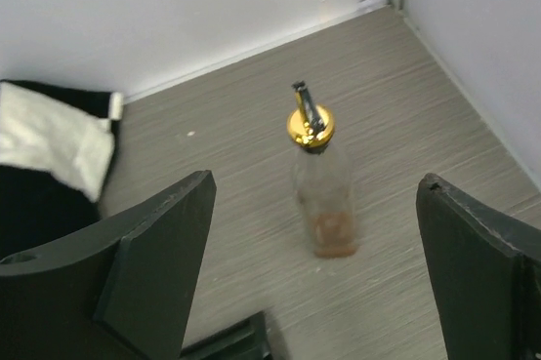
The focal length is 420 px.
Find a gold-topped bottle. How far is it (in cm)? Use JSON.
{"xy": [320, 175], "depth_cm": 35.0}
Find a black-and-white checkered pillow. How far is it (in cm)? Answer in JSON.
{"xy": [13, 138], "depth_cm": 49.3}
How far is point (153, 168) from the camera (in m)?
0.610
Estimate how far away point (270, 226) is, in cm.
54.5
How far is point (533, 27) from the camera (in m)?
0.488
